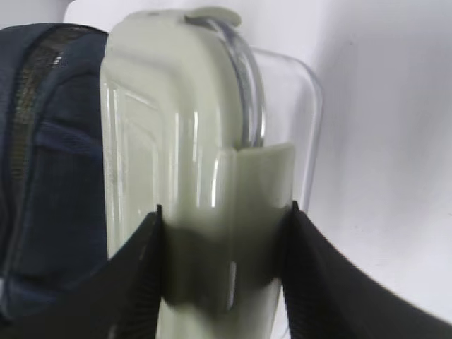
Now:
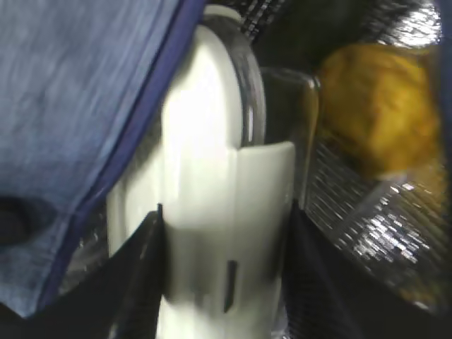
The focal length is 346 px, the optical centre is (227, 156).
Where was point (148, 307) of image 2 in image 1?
on the gripper
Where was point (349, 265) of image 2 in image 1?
on the gripper
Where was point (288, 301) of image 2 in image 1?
on the gripper
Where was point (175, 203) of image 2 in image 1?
moved
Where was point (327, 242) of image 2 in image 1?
on the gripper
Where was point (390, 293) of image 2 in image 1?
on the gripper
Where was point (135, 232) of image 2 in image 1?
on the gripper
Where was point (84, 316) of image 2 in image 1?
on the gripper
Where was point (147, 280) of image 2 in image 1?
on the gripper
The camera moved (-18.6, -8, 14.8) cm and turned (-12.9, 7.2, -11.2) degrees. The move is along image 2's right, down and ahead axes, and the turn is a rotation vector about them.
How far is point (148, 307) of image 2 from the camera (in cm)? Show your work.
Match in image 1: it moves with the camera, so can't triangulate
Estimated depth ~ 8.3 cm
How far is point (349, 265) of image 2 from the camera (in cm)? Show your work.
Match in image 1: it moves with the camera, so can't triangulate
Estimated depth ~ 8.2 cm
